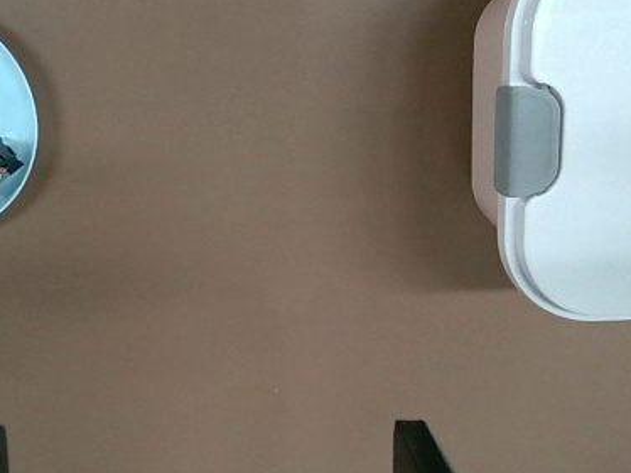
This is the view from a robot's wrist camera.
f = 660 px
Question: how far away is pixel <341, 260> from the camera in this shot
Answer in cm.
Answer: 55.9 cm

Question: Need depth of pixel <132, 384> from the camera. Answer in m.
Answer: 0.570 m

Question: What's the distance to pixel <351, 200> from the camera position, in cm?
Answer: 54.4 cm

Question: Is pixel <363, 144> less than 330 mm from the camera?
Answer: No

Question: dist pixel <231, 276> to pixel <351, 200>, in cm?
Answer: 11.8 cm

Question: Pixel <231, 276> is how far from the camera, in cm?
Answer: 55.1 cm

